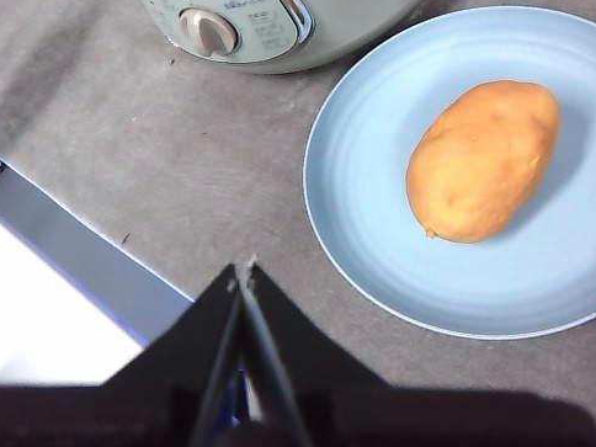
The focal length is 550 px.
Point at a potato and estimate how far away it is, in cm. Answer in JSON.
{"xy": [484, 159], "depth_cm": 27.3}
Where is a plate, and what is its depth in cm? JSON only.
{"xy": [356, 209], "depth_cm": 34.8}
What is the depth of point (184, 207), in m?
0.412
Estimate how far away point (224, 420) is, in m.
0.105
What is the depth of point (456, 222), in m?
0.285
